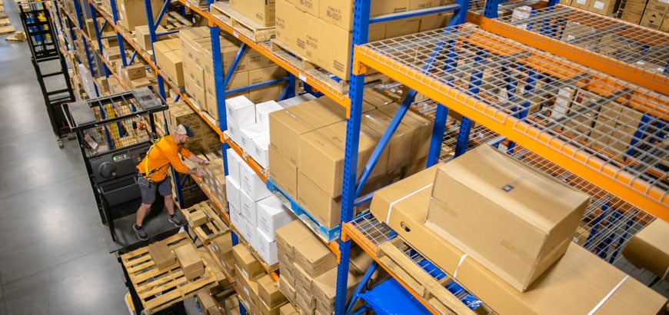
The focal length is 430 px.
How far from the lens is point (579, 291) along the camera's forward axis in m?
2.33

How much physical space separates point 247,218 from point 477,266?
3082 mm

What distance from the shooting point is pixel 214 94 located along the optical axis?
4.90 metres

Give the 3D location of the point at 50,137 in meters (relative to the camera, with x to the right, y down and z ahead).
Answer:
(-6.73, -0.46, 10.20)

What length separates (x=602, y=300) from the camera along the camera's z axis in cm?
226

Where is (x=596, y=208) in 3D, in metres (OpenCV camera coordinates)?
(2.09, 0.41, 3.44)

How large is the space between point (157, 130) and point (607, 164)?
22.8 ft

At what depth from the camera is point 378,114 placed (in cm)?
360

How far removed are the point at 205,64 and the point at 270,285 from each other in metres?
2.62

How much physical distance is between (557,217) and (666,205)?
1.77 ft

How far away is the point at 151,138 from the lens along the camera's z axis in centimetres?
625

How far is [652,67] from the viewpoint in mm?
2871

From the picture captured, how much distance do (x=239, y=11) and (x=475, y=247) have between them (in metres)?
3.13

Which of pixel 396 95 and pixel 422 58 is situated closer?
pixel 422 58

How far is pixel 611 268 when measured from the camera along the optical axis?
2.46m

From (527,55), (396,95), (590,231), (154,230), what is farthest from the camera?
(154,230)

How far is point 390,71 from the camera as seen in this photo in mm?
2605

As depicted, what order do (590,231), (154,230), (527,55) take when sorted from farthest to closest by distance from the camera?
(154,230), (590,231), (527,55)

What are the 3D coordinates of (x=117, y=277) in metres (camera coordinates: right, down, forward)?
(-3.50, 1.94, 6.93)

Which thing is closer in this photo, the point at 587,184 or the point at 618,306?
the point at 618,306

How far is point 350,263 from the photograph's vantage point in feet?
13.0

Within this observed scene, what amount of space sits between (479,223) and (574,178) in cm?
197

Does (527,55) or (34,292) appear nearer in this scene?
(527,55)
